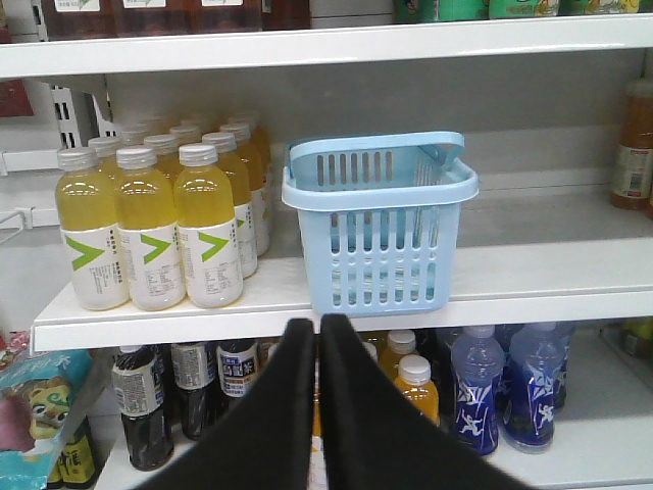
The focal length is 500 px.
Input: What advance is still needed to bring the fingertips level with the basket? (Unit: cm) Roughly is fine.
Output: 35cm
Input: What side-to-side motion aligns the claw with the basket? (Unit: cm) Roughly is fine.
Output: 7cm right
